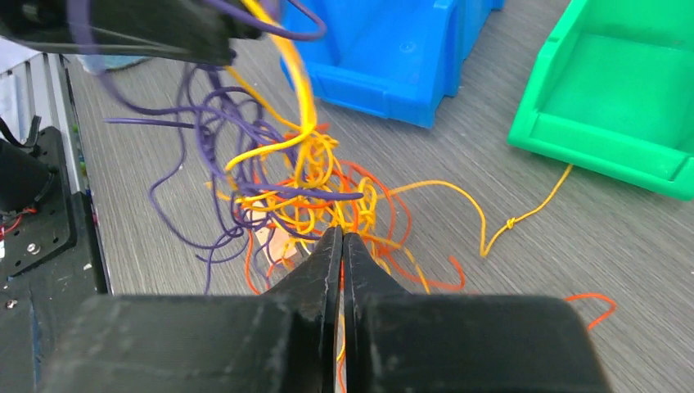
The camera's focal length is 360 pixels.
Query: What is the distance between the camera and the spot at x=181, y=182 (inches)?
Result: 14.3
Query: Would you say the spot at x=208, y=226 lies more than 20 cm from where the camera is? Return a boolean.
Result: True
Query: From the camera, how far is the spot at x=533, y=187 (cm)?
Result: 28.1
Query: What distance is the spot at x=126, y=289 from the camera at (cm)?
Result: 31.6
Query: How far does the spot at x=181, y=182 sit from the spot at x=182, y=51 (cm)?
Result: 29.1
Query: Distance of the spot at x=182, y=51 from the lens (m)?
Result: 0.102
